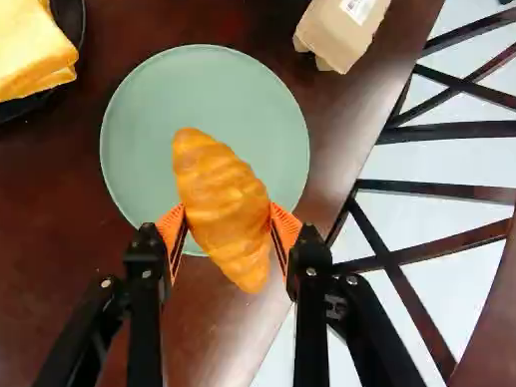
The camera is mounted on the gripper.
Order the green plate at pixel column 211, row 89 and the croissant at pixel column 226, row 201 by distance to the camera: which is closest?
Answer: The croissant is nearer.
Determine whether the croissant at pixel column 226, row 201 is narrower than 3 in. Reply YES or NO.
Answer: YES.
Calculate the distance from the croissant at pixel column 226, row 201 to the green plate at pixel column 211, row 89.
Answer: Approximately 18.1 cm.
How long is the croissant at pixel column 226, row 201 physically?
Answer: Looks like 13.0 cm.
